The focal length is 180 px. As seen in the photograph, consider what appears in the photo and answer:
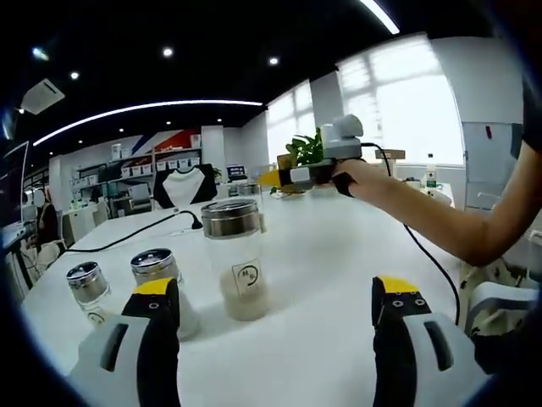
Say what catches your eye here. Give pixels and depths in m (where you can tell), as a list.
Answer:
- tall glass seasoning bottle [236,259]
- white worktop [339,246]: 0.323 m
- black cable [135,231]

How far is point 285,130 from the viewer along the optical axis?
12.048 ft

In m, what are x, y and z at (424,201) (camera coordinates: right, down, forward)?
(0.204, -0.002, 0.183)

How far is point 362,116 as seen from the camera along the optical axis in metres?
2.134

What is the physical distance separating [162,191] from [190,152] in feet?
13.528

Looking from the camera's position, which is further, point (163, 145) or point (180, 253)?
point (163, 145)

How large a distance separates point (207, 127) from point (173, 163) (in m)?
1.507

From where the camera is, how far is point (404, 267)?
0.678 feet

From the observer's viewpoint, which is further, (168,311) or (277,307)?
(277,307)

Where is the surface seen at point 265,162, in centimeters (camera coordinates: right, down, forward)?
(-29.6, -104.9, 458.3)

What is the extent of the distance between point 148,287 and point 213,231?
0.241 feet

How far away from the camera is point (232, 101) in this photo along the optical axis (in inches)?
136.01

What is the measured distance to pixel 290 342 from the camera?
12.7 centimetres

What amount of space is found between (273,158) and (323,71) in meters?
2.372

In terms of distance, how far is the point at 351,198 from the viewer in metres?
0.802

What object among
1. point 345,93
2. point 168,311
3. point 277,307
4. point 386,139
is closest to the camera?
point 168,311

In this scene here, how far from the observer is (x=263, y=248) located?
0.350m

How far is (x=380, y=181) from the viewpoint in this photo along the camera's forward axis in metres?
0.223
